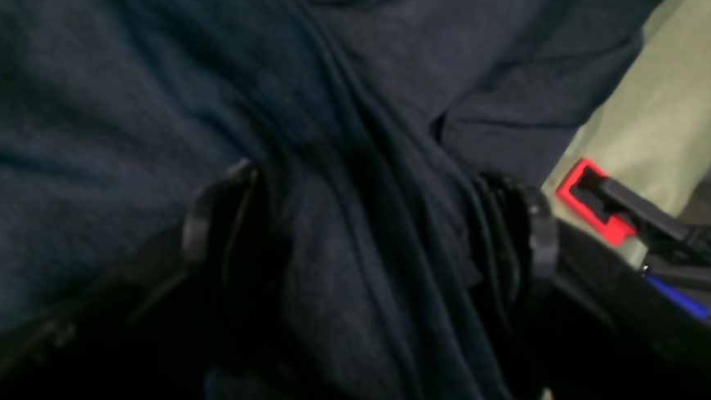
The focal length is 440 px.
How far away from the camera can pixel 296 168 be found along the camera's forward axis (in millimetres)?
106

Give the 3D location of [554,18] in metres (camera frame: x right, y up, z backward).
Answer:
(0.058, 0.053, -0.131)

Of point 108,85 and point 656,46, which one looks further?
point 656,46

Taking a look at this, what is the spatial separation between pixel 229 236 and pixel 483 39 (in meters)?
0.09

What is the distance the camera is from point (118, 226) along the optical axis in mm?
106

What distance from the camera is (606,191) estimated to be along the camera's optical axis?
0.495 ft

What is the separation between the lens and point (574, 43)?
13.3 cm

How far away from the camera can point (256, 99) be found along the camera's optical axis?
0.11 m

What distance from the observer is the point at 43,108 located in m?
0.10

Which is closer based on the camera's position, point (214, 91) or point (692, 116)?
point (214, 91)

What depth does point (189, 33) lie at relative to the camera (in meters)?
0.11

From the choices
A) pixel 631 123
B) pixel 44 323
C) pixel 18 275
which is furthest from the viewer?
pixel 631 123

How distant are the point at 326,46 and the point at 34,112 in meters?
0.07

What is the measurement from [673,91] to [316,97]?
0.492ft

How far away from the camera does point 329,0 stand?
0.12 meters

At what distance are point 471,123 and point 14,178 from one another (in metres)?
0.11

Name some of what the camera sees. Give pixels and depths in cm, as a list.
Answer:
- red clamp (592,202): 15.8 cm
- T-shirt (49,141): 10.5 cm

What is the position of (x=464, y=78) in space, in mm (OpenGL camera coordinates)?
(29, 32, -120)
